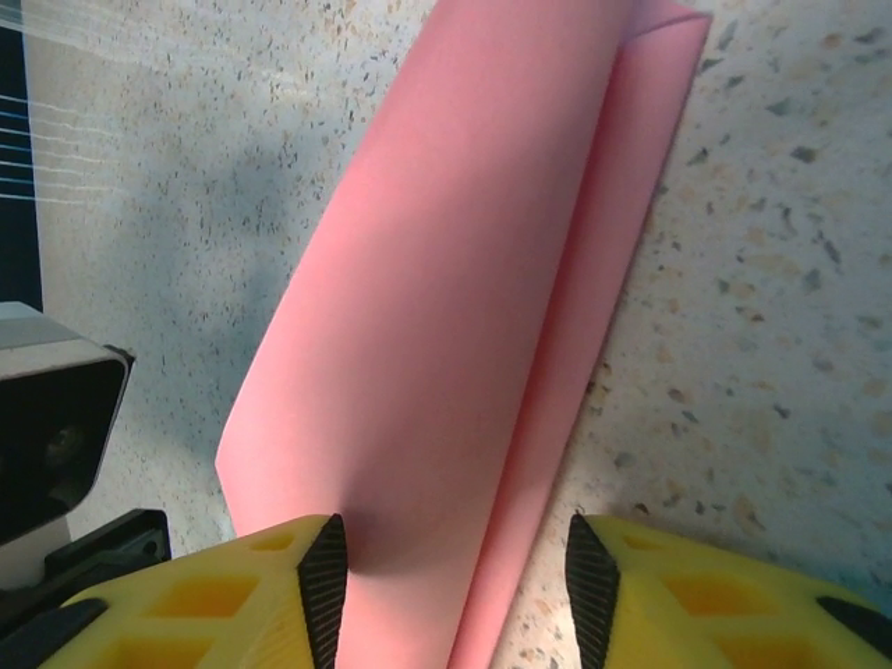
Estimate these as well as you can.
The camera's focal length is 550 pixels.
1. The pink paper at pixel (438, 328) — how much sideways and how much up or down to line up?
left: 0 cm, then up: 3 cm
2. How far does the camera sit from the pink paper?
9 cm
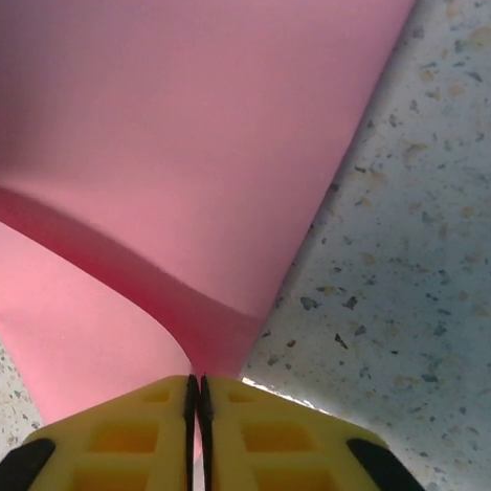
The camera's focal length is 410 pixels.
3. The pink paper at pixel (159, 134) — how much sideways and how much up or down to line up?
left: 1 cm, then up: 5 cm
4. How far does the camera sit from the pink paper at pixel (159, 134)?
11 cm
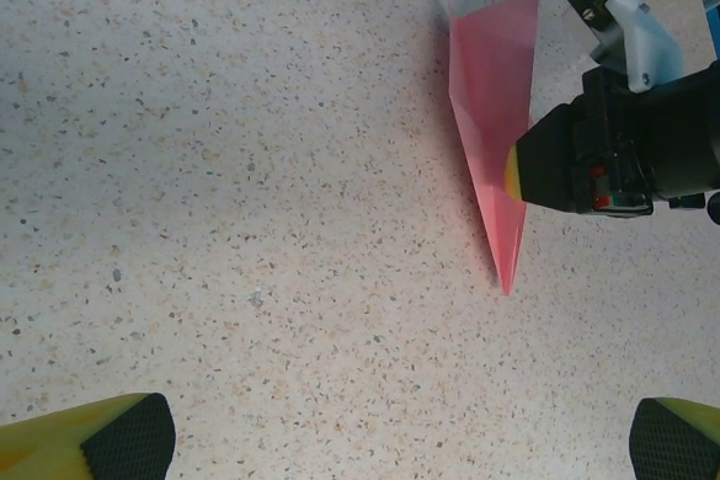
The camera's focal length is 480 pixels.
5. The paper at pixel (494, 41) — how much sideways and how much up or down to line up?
right: 7 cm, then up: 5 cm
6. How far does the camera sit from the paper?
35 cm
